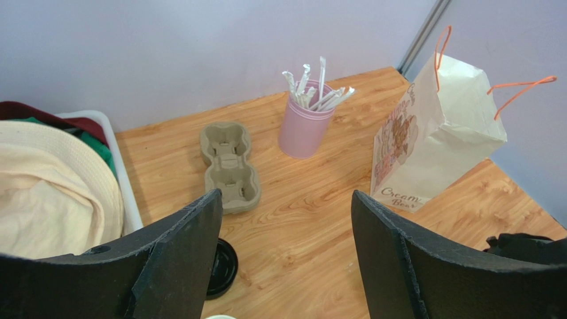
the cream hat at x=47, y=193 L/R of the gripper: left
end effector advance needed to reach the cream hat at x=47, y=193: 4.4 inches
